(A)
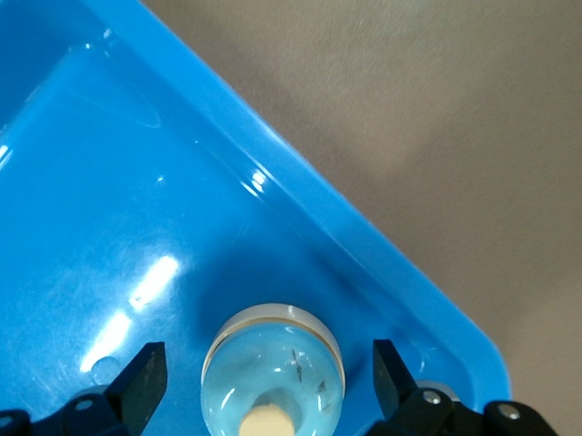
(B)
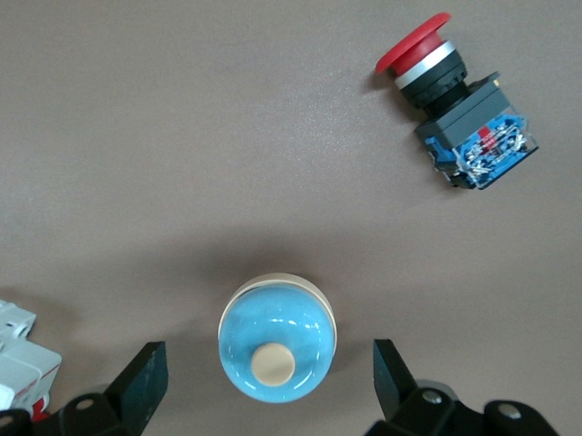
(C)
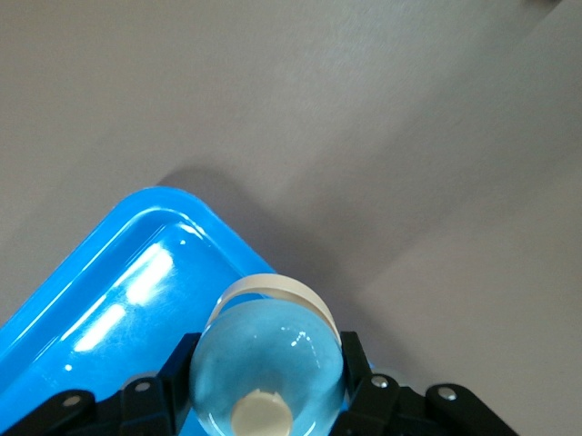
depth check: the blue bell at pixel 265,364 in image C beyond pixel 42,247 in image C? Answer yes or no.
No
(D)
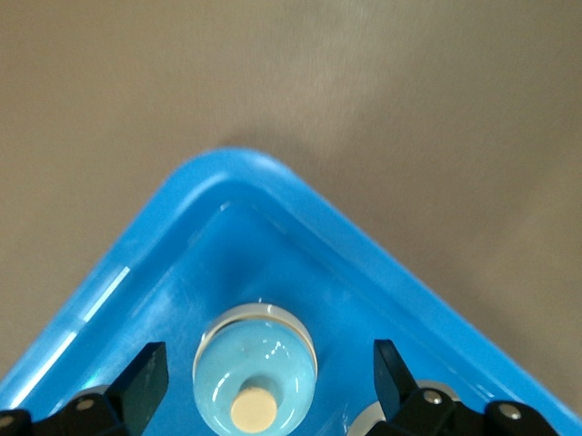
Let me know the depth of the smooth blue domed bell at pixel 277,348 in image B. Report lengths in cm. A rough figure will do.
16 cm
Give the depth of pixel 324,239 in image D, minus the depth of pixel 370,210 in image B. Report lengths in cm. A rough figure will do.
-3 cm
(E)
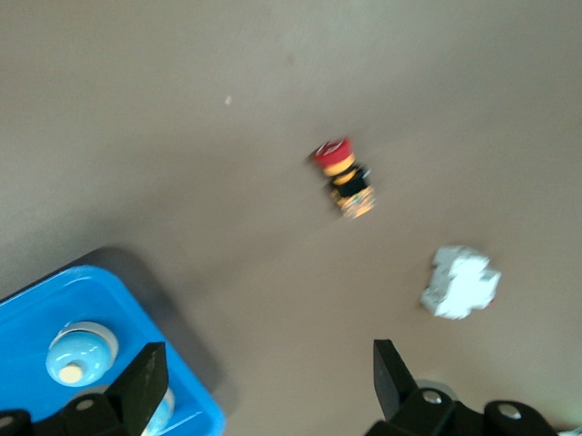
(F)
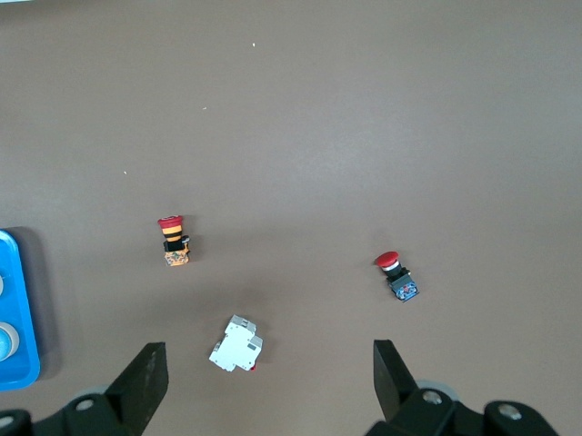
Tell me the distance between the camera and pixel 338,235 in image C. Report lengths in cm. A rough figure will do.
23 cm
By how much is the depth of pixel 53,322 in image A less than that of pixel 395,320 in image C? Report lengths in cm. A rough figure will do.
8 cm
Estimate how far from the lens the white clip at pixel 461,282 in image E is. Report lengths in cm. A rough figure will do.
41 cm
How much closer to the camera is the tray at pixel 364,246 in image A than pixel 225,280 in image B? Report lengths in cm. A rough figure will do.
6 cm
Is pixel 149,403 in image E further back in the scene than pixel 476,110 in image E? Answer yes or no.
No
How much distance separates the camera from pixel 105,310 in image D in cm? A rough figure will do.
15 cm
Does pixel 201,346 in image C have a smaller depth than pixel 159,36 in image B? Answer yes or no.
Yes
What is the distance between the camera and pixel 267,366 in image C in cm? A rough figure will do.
12 cm
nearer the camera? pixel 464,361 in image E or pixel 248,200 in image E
Pixel 248,200 in image E
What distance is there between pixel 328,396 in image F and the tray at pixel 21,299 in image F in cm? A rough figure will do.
53 cm
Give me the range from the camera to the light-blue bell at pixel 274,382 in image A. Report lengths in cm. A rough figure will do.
14 cm
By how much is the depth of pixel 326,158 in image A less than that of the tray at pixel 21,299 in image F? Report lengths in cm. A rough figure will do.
39 cm
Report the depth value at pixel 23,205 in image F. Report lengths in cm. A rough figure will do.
57 cm
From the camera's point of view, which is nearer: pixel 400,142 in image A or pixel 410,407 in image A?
Pixel 410,407 in image A
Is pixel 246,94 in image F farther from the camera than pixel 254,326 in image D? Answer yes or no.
Yes
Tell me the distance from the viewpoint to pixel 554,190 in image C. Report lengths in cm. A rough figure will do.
23 cm
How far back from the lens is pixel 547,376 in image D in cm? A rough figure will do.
21 cm
